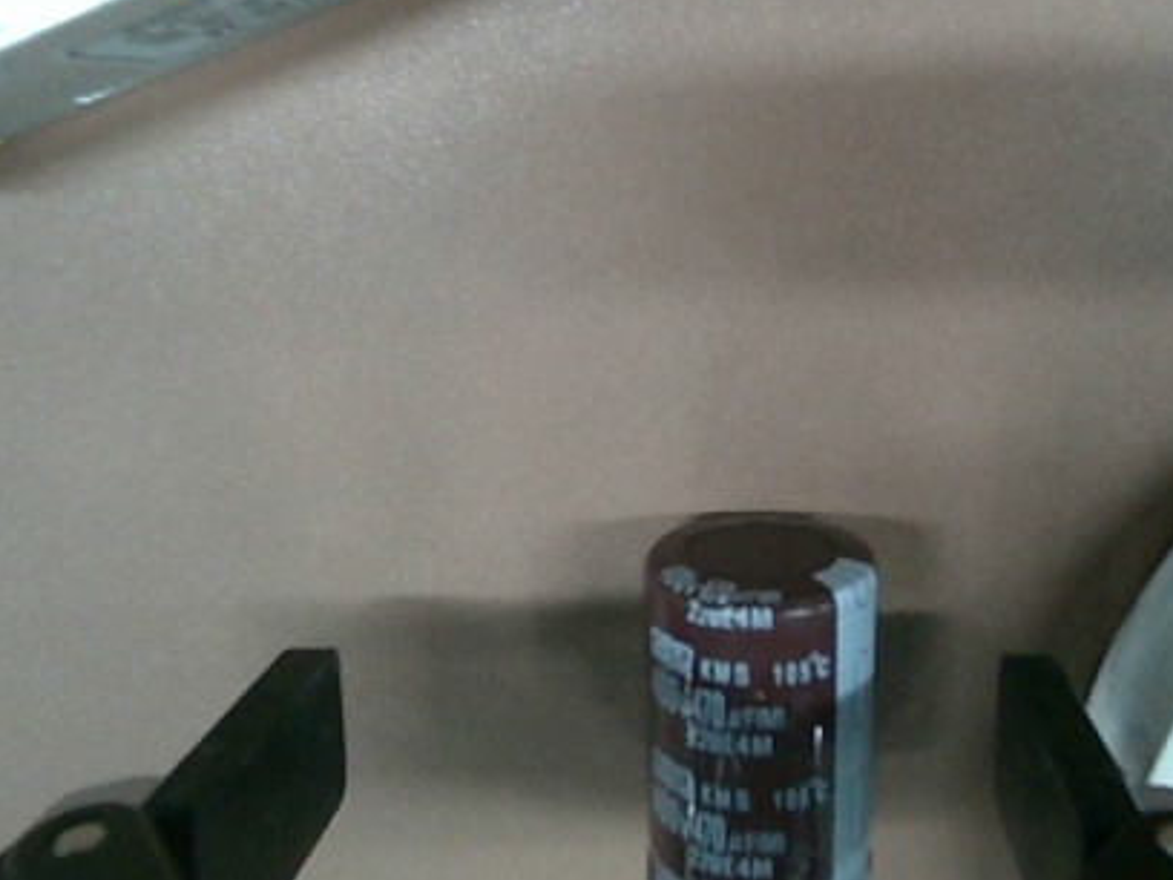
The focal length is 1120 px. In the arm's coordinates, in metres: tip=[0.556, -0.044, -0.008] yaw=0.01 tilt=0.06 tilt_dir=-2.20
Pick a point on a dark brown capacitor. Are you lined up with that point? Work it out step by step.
Dark brown capacitor: at (760, 746)
Spot straight below the gripper: (669, 715)
Offset right in the picture ≈ 0.014 m
Offset up in the picture ≈ 0.014 m (as if seen from straight overhead; perspective puts the point's pixel below the landing spot)
Picture right, in the arm's axes = (cos(yaw), sin(yaw)) = (cos(0.01), sin(0.01)) = (1.000, 0.010)
Picture up, in the arm's axes = (-sin(yaw), cos(yaw)) = (-0.010, 1.000)
Move = offset right * picture right + offset up * picture up = 0.014 * (1.000, 0.010) + 0.014 * (-0.010, 1.000) = (0.014, 0.014) m
Target = tip + move = (0.556, -0.044) + (0.014, 0.014) = (0.570, -0.030) m
Length of the move = sqrt(0.014^2 + 0.014^2) = 0.01980 m
Lined up (within 0.02 m)? 0.01980 < 0.02, so yes
